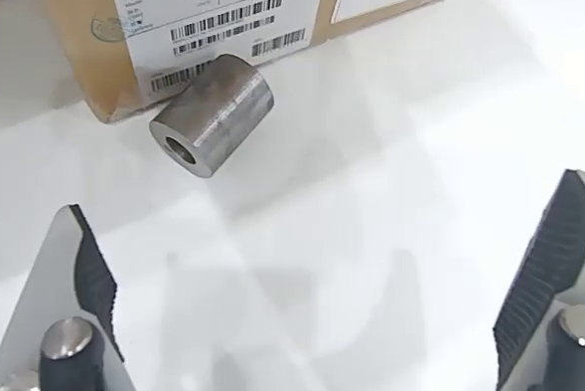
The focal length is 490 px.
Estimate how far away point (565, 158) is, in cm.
27.9
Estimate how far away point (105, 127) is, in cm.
24.1
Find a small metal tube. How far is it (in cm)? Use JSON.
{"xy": [211, 115], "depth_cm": 20.8}
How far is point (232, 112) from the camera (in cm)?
21.3
